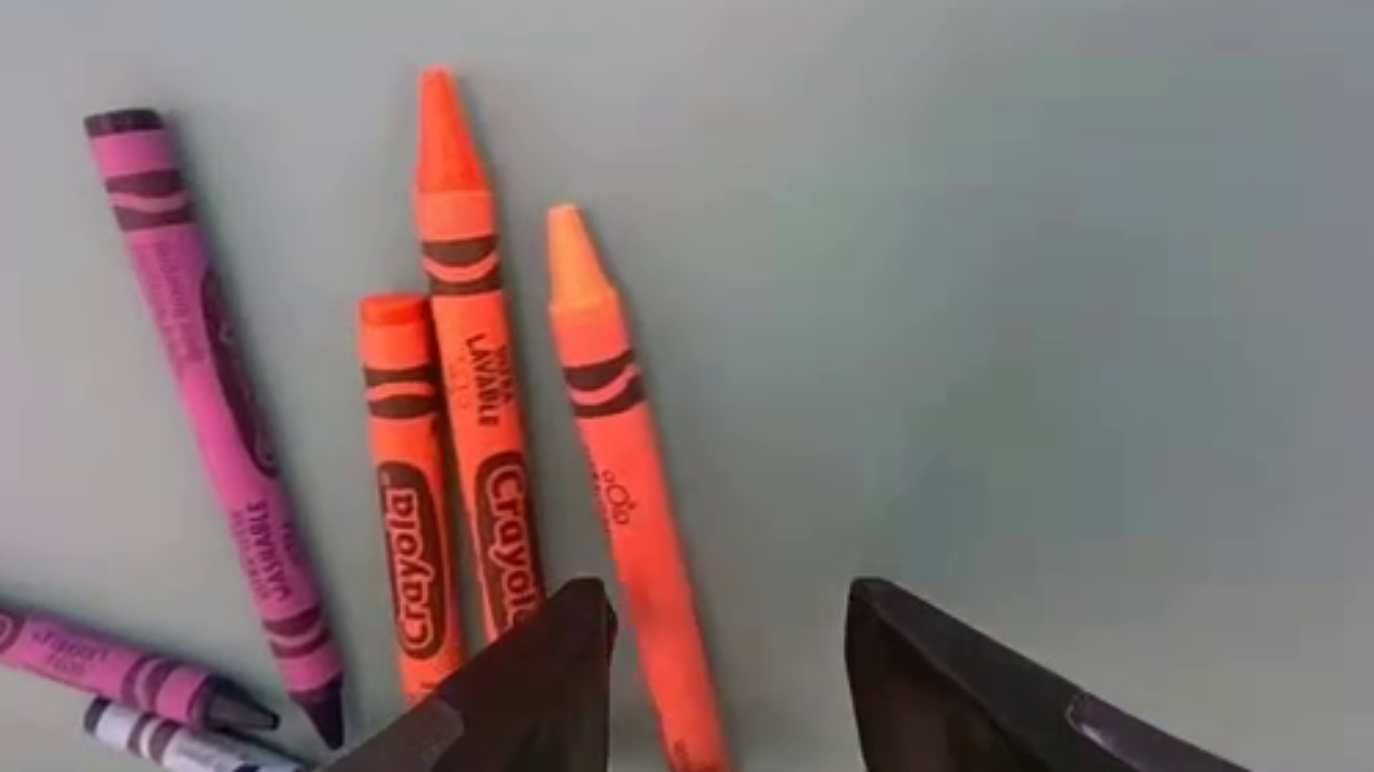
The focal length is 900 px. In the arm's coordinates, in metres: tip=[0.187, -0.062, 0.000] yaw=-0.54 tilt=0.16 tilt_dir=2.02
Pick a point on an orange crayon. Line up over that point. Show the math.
Orange crayon: pixel (456, 208)
Going straight down, the gripper lands at: (732, 593)
Offset right in the image ≈ -0.031 m
Offset up in the image ≈ 0.049 m
Image right, in the arm's axes = (cos(yaw), sin(yaw)) = (cos(-0.54), sin(-0.54)) = (0.858, -0.514)
Image up, in the arm's axes = (-sin(yaw), cos(yaw)) = (0.514, 0.858)
Move = offset right × image right + offset up × image up = -0.031 × (0.858, -0.514) + 0.049 × (0.514, 0.858) = (-0.001, 0.058) m
New position = tip + move = (0.187, -0.062) + (-0.001, 0.058) = (0.186, -0.004) m
Distance to move = √((-0.001)² + 0.058²) = 0.058 m
Lined up before the move (within 0.02 m)? 0.058 ≥ 0.02, so no
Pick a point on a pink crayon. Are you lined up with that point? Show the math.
Pink crayon: pixel (131, 141)
Going straight down, the gripper lands at: (732, 593)
Offset right in the image ≈ -0.070 m
Offset up in the image ≈ 0.057 m
Image right, in the arm's axes = (cos(yaw), sin(yaw)) = (cos(-0.54), sin(-0.54)) = (0.858, -0.514)
Image up, in the arm's axes = (-sin(yaw), cos(yaw)) = (0.514, 0.858)
Move = offset right × image right + offset up × image up = -0.070 × (0.858, -0.514) + 0.057 × (0.514, 0.858) = (-0.031, 0.085) m
New position = tip + move = (0.187, -0.062) + (-0.031, 0.085) = (0.156, 0.023) m
Distance to move = √((-0.031)² + 0.085²) = 0.090 m
Lined up (within 0.02 m)? 0.090 ≥ 0.02, so no
